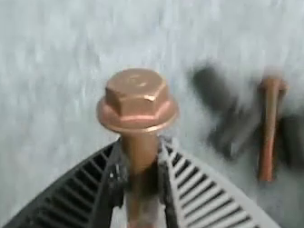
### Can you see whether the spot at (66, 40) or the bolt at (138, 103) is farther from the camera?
The spot at (66, 40), by depth.

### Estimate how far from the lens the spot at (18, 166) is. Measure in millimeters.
The camera is 266 millimeters from the spot at (18, 166).

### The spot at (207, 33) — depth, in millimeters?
That's 312 millimeters.

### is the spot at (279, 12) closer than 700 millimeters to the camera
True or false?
true

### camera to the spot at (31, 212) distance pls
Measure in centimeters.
It's about 9.9 centimeters away.

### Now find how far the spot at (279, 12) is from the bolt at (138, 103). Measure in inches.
Just about 9.8 inches.

